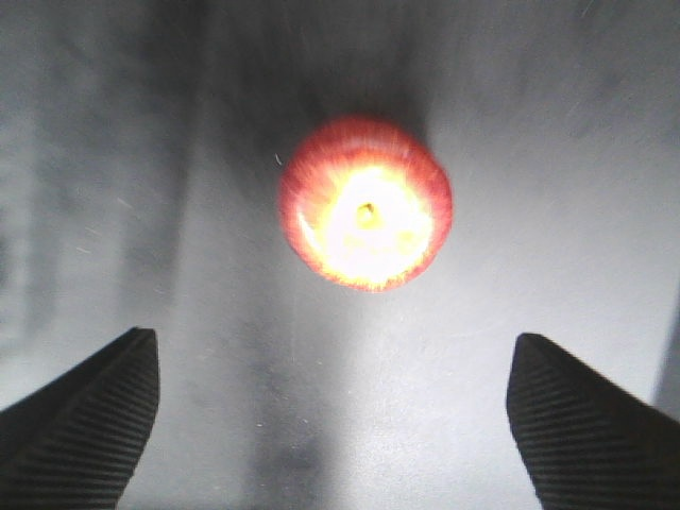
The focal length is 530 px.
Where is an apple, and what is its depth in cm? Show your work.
Pixel: (367, 201)
Edges: (291, 159), (438, 249)
Size in pixels = sqrt((438 - 291)^2 + (249 - 159)^2) = 172 px
Physical size: about 7.1 cm
Depth = focal length * physical size / size in pixels = 530 * 7.1 / 172 = 21.9 cm
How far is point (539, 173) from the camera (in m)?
0.278
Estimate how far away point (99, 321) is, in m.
0.293
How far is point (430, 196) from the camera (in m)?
0.210
